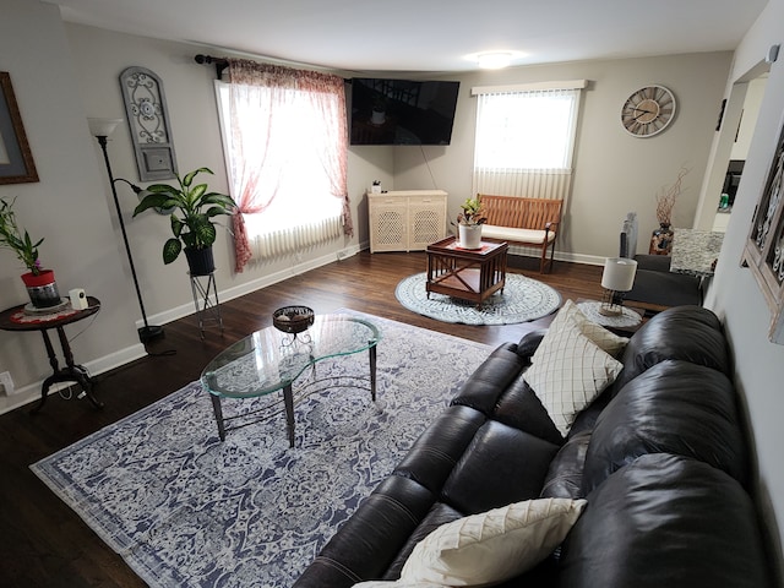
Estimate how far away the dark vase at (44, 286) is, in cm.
254.1
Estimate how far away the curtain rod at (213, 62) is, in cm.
385.4
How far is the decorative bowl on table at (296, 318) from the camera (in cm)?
248.0
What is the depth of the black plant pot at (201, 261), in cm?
358.8
